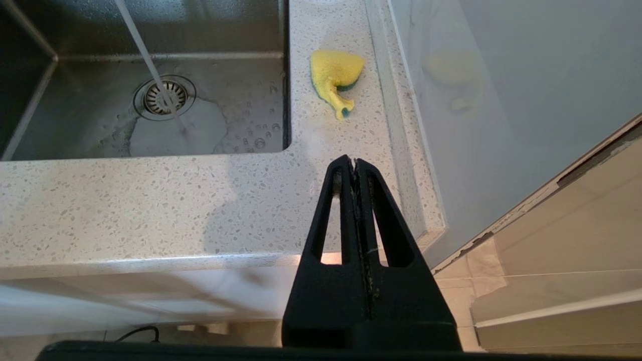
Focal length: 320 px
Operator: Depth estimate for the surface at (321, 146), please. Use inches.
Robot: Somewhere near 12.9 in.
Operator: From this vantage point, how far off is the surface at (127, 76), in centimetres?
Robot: Around 65.6 cm.
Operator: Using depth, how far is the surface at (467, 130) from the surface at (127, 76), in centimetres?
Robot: They're about 68.2 cm apart.
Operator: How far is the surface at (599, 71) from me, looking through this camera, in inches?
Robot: Close to 4.7 in.
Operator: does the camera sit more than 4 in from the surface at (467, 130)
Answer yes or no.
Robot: Yes.
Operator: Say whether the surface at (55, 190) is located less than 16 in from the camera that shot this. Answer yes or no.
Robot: Yes.
